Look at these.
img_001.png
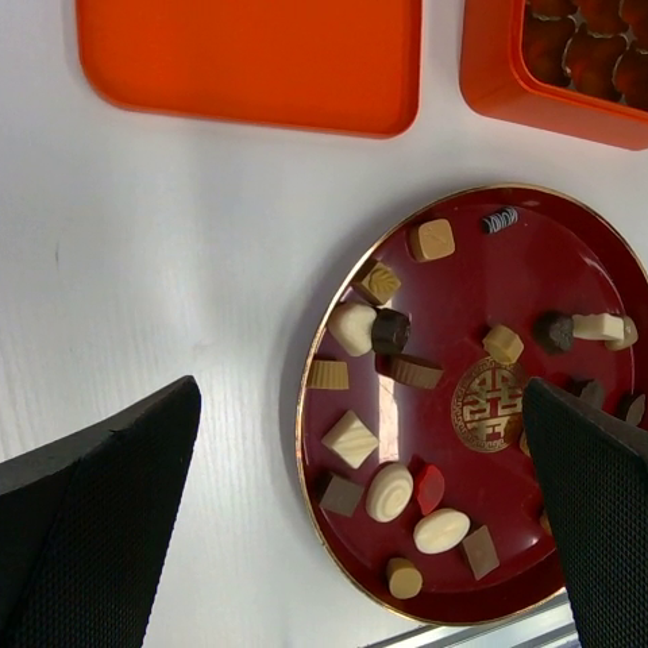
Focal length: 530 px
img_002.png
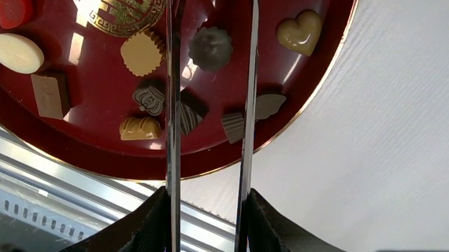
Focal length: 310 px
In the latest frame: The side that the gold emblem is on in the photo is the left.
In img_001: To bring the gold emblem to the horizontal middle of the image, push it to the left.
